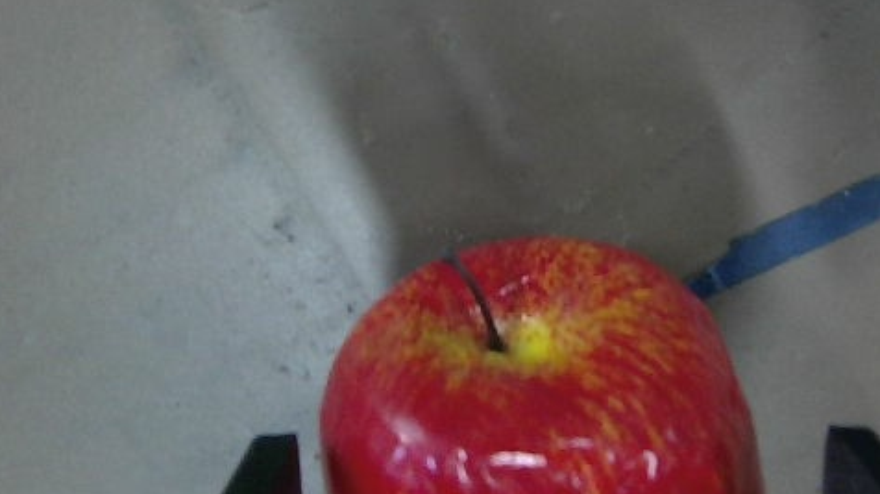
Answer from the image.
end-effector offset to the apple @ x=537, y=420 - left by 1cm, up by 2cm, back by 3cm
